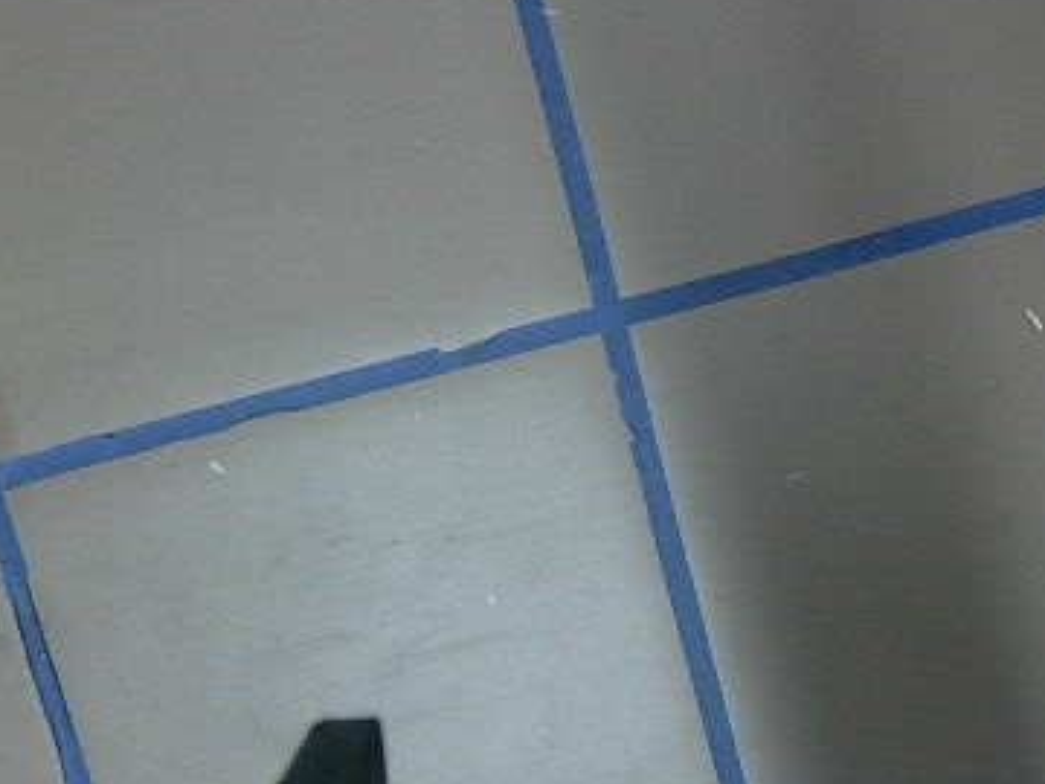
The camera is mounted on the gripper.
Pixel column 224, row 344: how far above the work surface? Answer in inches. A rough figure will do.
approximately 0 in
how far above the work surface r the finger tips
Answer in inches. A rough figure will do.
approximately 13 in
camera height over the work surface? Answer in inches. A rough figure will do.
approximately 19 in
